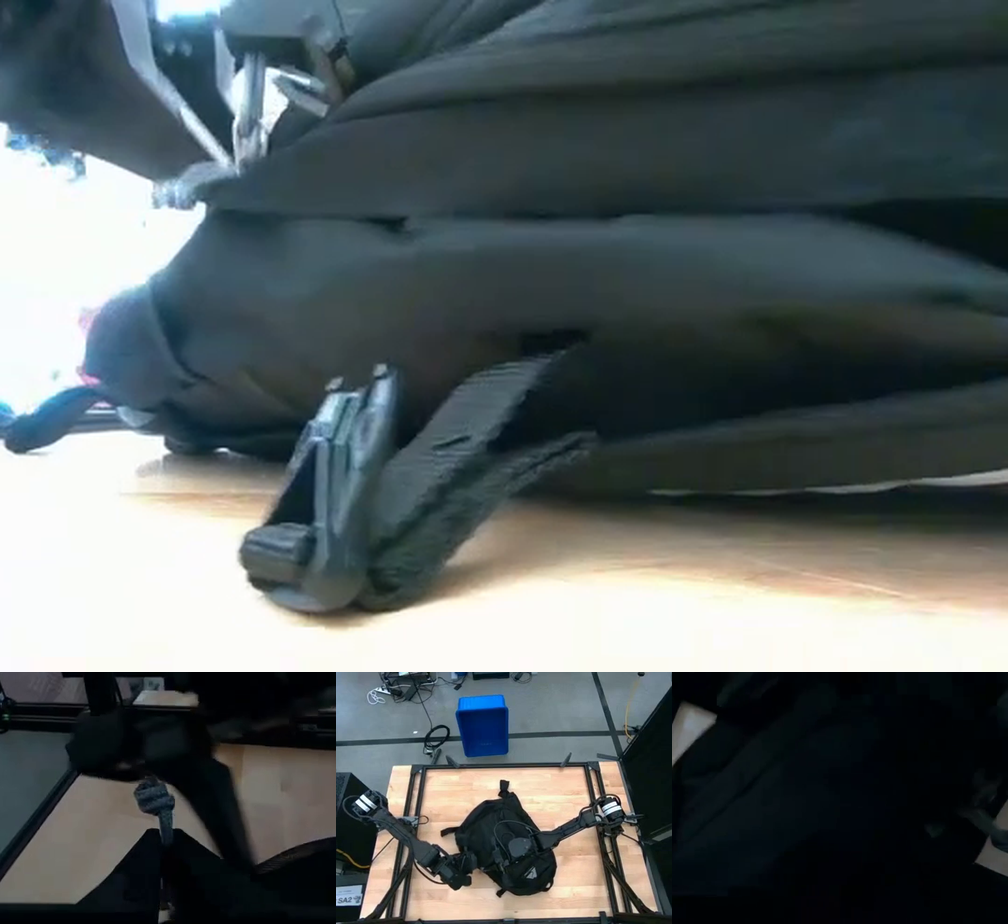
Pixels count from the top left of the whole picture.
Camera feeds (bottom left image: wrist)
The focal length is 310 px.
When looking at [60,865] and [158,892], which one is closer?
[158,892]

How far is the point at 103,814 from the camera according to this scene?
0.337 m

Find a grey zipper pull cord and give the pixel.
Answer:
(166, 827)

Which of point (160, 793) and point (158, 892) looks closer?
point (158, 892)

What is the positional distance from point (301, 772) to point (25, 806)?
4.578ft

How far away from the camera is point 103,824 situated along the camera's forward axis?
1.063ft

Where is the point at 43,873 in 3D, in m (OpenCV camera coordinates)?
(-0.117, 0.071, 0.277)

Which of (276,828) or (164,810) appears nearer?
(164,810)

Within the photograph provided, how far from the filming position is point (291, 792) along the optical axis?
0.355 m

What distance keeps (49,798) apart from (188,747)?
0.277m

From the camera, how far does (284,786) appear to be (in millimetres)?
362

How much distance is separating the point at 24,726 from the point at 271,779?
1.304ft

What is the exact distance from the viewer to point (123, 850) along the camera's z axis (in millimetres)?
298

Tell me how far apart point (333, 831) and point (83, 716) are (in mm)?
361

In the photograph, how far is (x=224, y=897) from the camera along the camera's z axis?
2.47 inches

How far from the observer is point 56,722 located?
1.546 ft

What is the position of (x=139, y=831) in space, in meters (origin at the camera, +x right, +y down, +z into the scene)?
(-0.030, 0.034, 0.316)

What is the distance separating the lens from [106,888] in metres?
0.063
